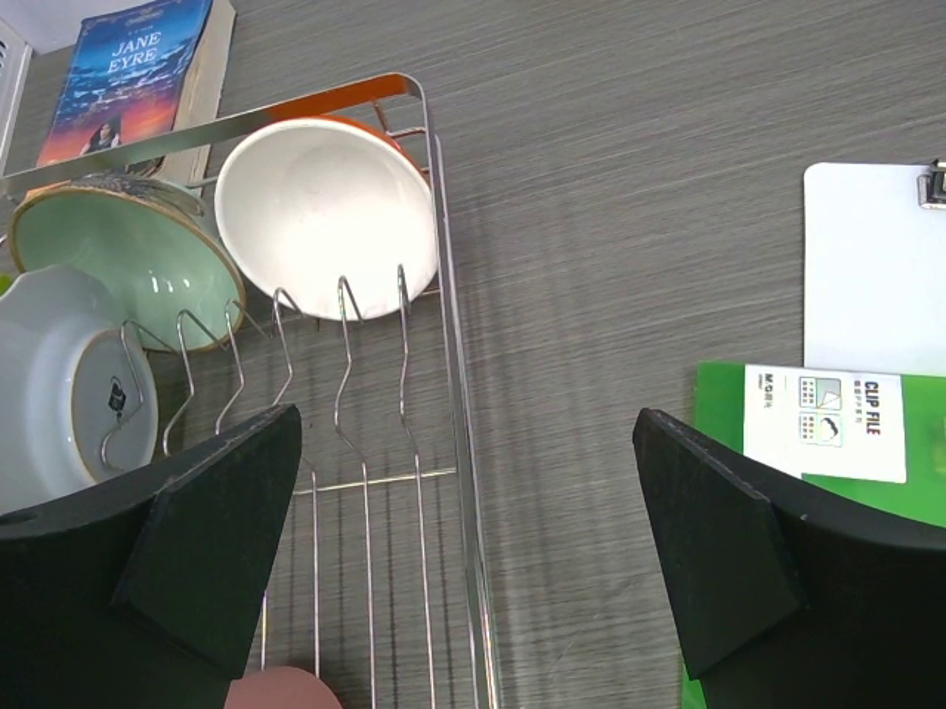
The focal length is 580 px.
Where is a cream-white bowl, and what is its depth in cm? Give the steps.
Location: (322, 203)
Edge pixels: (218, 218), (433, 218)
Span in pixels = 433 - 218 = 215 px
Physical span: about 10.9 cm
Depth = focal length * physical span / span in pixels = 580 * 10.9 / 215 = 29.4 cm
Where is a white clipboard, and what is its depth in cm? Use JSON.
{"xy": [875, 247], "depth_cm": 31.8}
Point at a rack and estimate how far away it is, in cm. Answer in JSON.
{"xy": [386, 660], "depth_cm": 30.1}
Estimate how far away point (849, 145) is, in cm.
34.5
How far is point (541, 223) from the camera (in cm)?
37.4
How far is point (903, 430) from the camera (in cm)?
27.2
